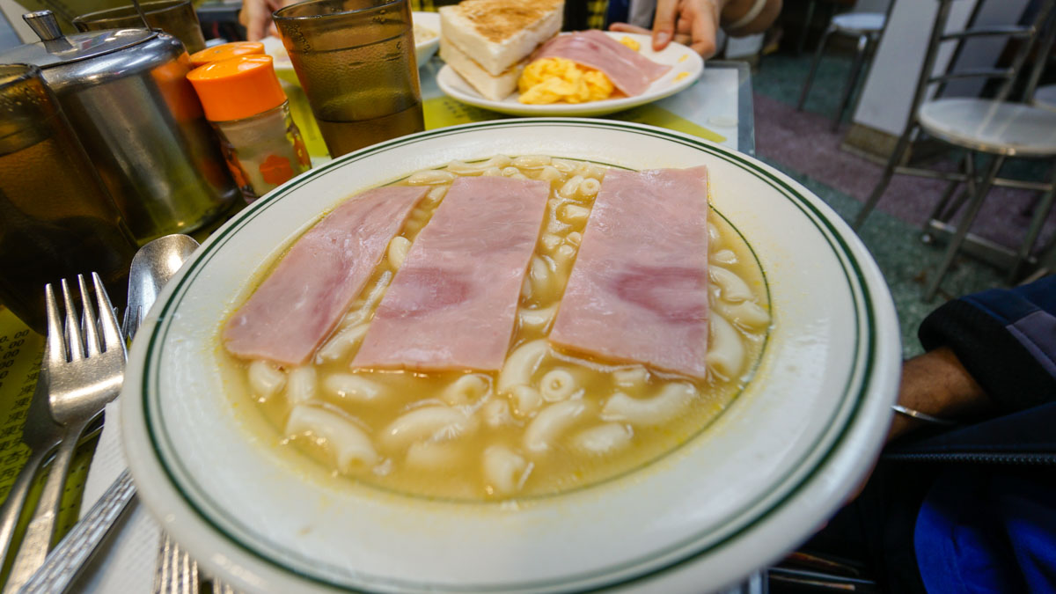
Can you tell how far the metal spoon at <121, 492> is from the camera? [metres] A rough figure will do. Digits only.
0.23
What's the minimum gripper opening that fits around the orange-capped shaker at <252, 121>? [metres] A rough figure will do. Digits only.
0.04
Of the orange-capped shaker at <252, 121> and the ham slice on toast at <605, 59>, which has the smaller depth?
orange-capped shaker
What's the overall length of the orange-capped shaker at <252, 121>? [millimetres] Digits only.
81
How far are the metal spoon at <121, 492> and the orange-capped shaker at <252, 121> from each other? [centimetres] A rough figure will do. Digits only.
21
